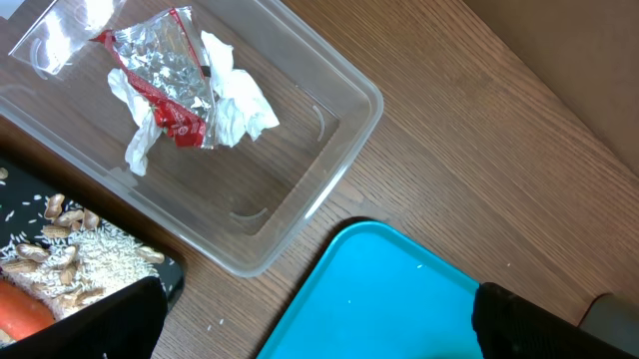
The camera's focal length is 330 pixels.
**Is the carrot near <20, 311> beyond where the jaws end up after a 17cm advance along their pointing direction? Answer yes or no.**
No.

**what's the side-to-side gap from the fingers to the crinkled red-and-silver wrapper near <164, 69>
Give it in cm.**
13.3cm to the left.

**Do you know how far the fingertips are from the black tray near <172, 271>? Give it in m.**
0.276m.

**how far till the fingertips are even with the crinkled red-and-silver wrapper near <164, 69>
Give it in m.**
0.217m.

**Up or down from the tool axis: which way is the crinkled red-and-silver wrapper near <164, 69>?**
Up.

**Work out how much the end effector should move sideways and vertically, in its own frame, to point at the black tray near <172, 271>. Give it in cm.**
14.8cm to the left, 15.1cm down.

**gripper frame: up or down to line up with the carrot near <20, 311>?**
Down.

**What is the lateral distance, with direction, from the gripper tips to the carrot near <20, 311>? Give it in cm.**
26.5cm to the left.

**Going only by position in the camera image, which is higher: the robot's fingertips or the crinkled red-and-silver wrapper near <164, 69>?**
The crinkled red-and-silver wrapper near <164, 69>.

